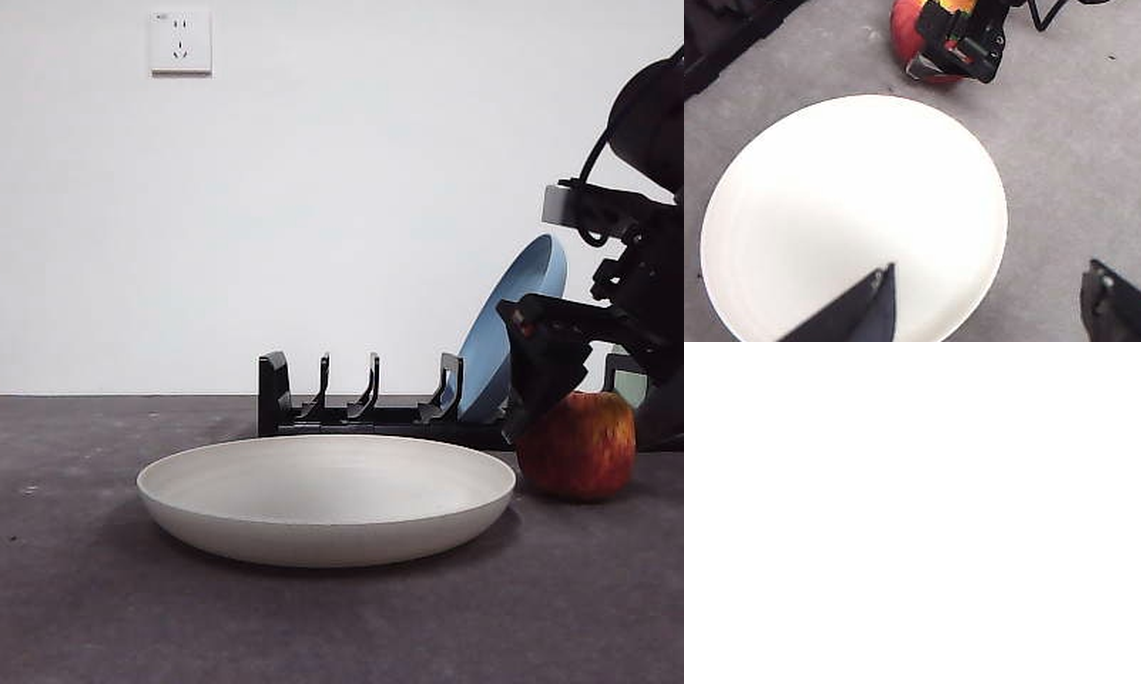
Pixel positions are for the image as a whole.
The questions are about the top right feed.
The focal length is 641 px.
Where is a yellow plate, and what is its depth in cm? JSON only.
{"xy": [854, 224], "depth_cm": 44.8}
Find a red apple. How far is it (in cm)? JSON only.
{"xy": [906, 23], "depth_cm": 47.0}
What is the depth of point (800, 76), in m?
0.521
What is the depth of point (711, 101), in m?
0.509
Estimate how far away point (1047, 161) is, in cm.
48.1
